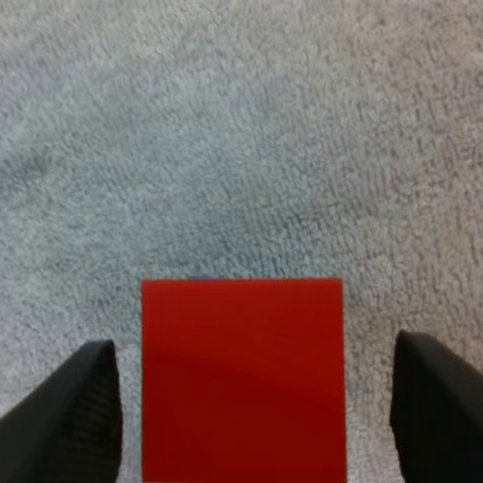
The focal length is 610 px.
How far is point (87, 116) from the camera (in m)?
0.204
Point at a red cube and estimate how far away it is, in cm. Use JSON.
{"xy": [242, 377], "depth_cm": 11.8}
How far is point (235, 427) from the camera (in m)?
0.117
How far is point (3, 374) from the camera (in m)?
0.200
